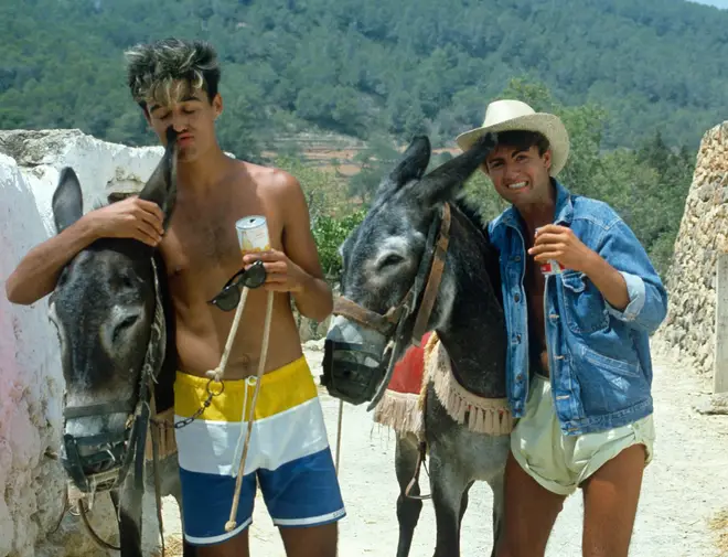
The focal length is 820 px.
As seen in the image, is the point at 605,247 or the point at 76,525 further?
the point at 76,525

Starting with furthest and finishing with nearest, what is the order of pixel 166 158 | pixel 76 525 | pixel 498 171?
pixel 76 525
pixel 498 171
pixel 166 158

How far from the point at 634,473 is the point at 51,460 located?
2717 mm

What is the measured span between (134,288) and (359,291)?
73cm

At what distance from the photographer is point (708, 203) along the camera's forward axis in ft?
34.5

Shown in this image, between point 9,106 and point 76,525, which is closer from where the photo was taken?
point 76,525

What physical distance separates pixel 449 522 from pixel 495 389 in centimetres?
61

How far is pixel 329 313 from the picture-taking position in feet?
9.11

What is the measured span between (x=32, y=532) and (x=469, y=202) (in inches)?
97.4

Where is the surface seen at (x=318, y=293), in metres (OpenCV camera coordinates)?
(-0.15, 0.05, 2.66)

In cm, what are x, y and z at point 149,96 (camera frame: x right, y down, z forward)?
(-67, -57, 257)

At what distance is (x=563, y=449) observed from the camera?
2.79 m

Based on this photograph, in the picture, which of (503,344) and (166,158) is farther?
(503,344)

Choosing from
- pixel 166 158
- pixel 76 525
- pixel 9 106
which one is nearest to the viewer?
pixel 166 158

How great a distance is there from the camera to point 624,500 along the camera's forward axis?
8.80ft

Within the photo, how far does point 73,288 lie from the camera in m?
2.37

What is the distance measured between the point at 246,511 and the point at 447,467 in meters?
0.92

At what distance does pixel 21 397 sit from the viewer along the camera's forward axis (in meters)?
3.67

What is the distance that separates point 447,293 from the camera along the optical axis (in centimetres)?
291

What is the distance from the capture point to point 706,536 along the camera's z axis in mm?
5656

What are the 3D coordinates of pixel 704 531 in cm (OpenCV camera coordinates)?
(238, 177, 576)

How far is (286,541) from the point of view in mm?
2707

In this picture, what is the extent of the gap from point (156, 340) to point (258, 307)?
0.34 m
